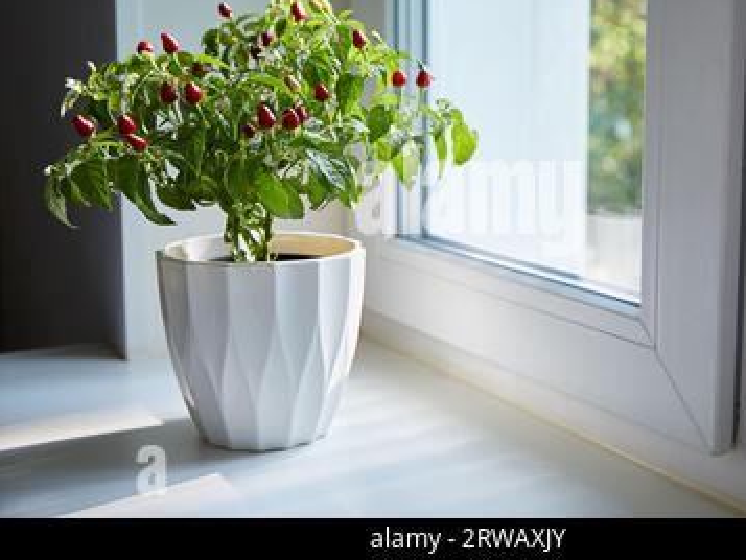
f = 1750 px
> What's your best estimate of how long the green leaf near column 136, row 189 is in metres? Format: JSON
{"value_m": 0.049}
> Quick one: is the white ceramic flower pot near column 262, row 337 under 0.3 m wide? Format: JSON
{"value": true}
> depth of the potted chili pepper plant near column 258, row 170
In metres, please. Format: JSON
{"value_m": 1.086}
